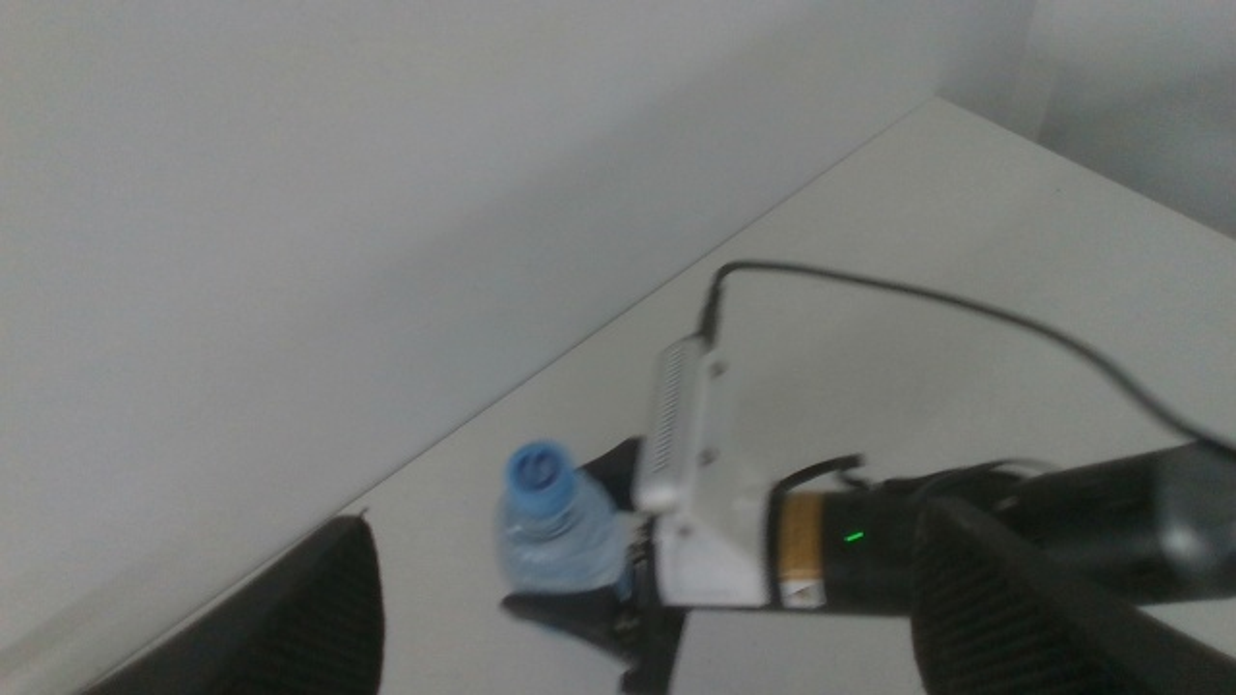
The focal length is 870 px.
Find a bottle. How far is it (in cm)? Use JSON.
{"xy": [561, 529], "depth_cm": 41.4}
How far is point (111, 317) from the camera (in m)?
0.450
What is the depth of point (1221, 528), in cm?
29.6
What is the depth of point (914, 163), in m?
0.800
